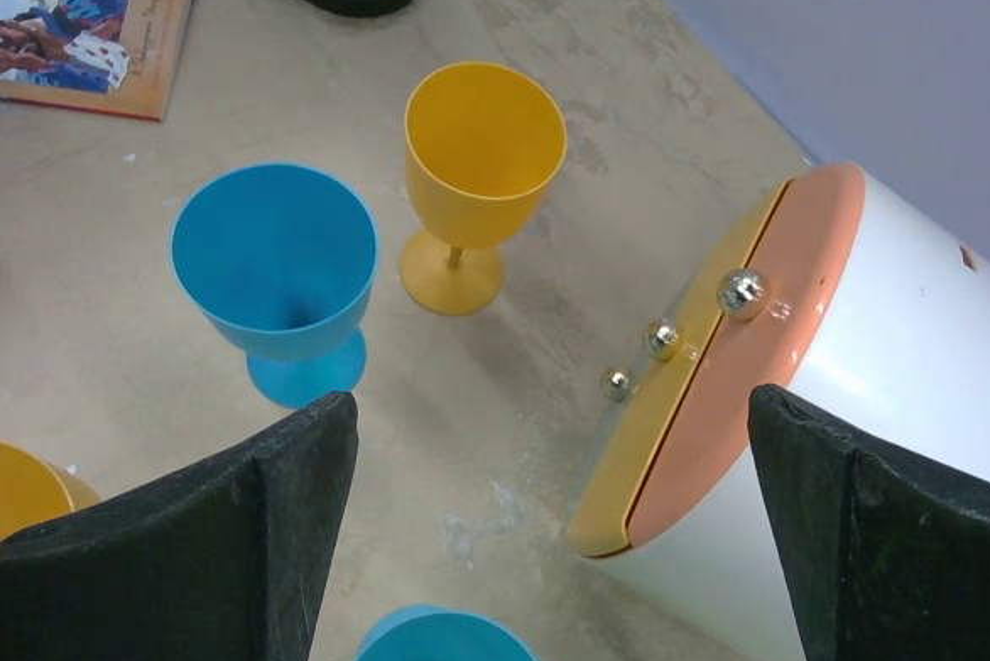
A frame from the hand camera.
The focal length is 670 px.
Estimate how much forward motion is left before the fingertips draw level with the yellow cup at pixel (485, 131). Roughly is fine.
245 millimeters forward.

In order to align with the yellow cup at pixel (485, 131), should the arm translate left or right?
left

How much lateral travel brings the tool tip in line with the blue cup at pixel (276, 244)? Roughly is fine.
Approximately 142 millimeters left.

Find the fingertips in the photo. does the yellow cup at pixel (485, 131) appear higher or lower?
In the photo, the yellow cup at pixel (485, 131) appears higher than the fingertips.

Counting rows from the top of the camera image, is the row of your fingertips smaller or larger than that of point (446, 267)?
The row number is larger for the fingertips.

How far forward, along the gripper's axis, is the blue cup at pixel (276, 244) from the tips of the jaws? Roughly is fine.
166 millimeters more.

